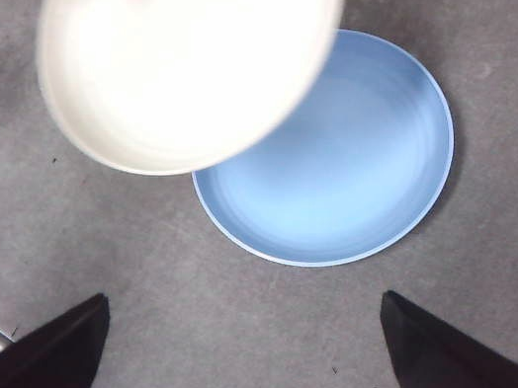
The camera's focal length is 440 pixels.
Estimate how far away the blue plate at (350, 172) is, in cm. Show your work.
Physical size ≈ 18.9 cm
Edges: (251, 251), (430, 76)
Size in the image = √((430 - 251)² + (251 - 76)²) = 250 px
Distance = focal length × physical size / size in the image = 440 × 18.9 / 250 = 33.3 cm
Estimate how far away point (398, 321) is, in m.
0.109
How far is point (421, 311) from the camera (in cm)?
10.8
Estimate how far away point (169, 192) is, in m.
0.389
